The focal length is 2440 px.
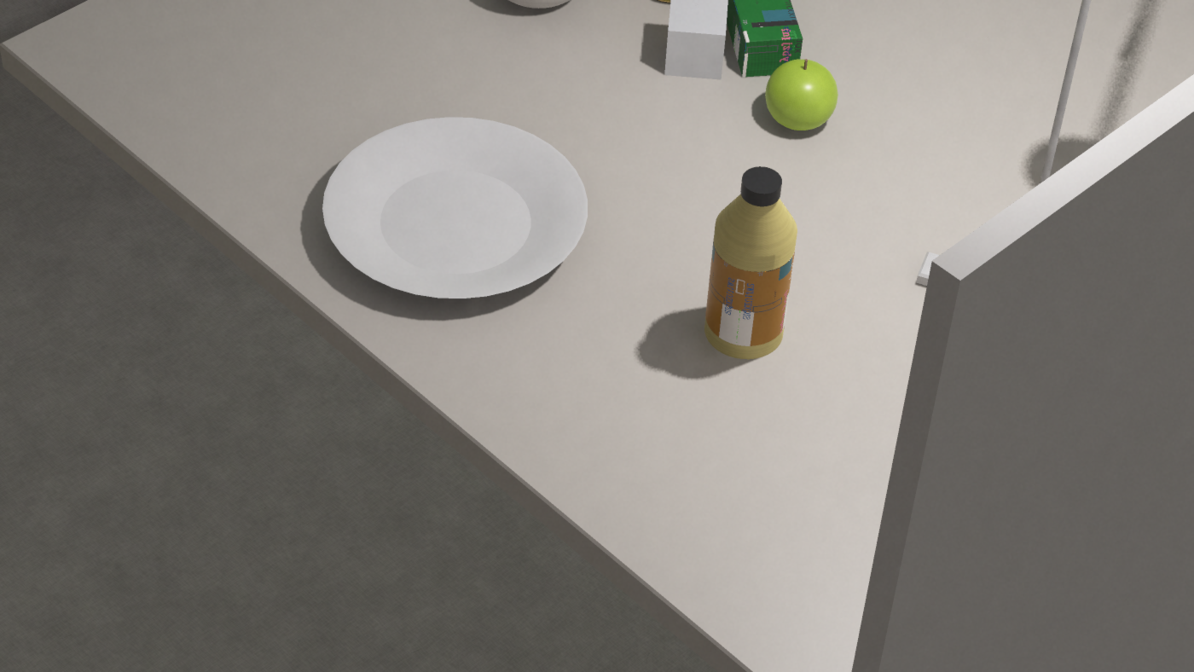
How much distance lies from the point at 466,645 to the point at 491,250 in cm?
89.9

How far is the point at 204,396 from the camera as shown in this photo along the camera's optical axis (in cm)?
301.0

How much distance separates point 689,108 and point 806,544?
486 mm

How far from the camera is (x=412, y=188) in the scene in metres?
2.017

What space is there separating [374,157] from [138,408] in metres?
1.066

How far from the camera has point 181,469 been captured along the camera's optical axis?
2926mm

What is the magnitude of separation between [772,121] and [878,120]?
0.092 meters

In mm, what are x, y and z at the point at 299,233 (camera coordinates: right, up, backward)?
(-242, 84, -1981)

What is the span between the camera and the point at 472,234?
6.506ft

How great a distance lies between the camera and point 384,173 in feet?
6.627

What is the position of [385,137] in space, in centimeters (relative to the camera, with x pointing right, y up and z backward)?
(-17.6, 16.6, -203.4)

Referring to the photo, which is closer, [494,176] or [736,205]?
[736,205]

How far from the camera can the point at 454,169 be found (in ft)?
6.678

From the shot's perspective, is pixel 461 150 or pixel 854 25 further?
pixel 854 25

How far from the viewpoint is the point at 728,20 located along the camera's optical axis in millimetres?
2179

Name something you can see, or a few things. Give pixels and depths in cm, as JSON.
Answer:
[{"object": "plate", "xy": [454, 207], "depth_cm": 200.4}, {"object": "block", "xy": [696, 38], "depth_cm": 210.6}]

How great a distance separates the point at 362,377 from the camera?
3042 millimetres

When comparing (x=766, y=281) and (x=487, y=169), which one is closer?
(x=766, y=281)
